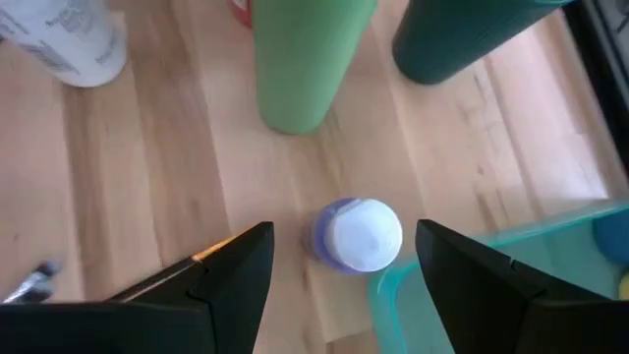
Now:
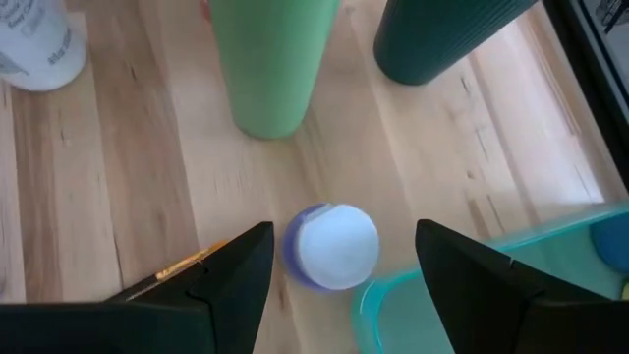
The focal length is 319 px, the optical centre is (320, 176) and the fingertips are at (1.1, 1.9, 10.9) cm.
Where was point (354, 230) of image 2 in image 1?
[382, 222]
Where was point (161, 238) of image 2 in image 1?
[196, 222]
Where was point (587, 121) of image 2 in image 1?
[595, 119]
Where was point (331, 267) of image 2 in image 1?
[362, 253]
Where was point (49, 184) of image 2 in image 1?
[97, 172]
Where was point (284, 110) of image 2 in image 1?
[311, 109]
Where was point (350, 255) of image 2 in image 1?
[376, 241]
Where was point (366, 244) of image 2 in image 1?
[390, 232]
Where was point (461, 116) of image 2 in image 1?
[474, 114]
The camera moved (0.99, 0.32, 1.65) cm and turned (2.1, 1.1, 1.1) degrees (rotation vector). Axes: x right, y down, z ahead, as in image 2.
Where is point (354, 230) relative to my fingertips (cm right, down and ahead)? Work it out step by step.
In image 1: (382, 222)
Lens distortion: small
Corrected for the turn = (382, 222) rotated by (-2.1, -1.1, -1.1) degrees = (377, 233)
Parallax in x = 377 − 354 = 23 px
Pixels from centre = 377 − 320 = 57 px
Depth = (focal length × move right − pixels from centre × move ahead) ÷ parallax = (319 × 0.99 − 57 × 1.65) ÷ 23 = (315.81 − 94.05) ÷ 23 = 221.76 ÷ 23 = 9.6 cm
Right of the camera = (x − centre x) × depth ÷ focal length = (354 − 320) × 9.6 ÷ 319 = 1.0 cm
Down from the camera = (y − centre y) × depth ÷ focal length = (230 − 176) × 9.6 ÷ 319 = 1.6 cm
Offset = (right, down, depth) − fingertips = (1.0, 1.6, 9.6) − (1.1, 1.9, 10.9) = (-0.1, -0.3, -1.3) cm
Between the fingers? yes
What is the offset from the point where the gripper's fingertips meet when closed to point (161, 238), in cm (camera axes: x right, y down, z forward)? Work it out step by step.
In image 1: (196, 222)
Lens distortion: small
Corrected for the turn = (196, 222) rotated by (-2.1, -1.1, -1.1) degrees = (189, 237)
Parallax in x = 189 − 161 = 28 px
Pixels from centre = 189 − 320 = -131 px
Depth = (focal length × move right − pixels from centre × move ahead) ÷ parallax = (319 × 0.99 − (-131) × 1.65) ÷ 28 = (315.81 − (-216.15)) ÷ 28 = 531.96 ÷ 28 = 19.0 cm
Right of the camera = (x − centre x) × depth ÷ focal length = (161 − 320) × 19.0 ÷ 319 = -9.5 cm
Down from the camera = (y − centre y) × depth ÷ focal length = (238 − 176) × 19.0 ÷ 319 = 3.7 cm
Offset = (right, down, depth) − fingertips = (-9.5, 3.7, 19.0) − (1.1, 1.9, 10.9) = (-10.6, 1.8, 8.1) cm
Between the fingers? no
